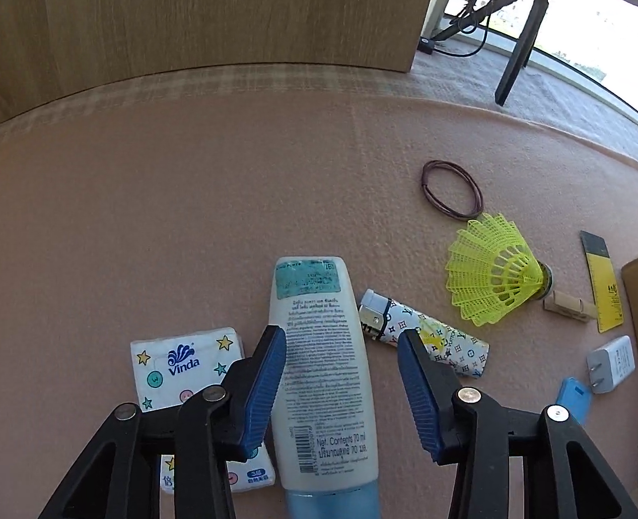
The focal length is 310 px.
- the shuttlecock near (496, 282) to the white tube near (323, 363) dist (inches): 4.0
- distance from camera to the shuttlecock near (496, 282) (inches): 5.8
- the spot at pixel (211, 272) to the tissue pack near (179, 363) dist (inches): 2.4
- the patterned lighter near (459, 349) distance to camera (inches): 6.0
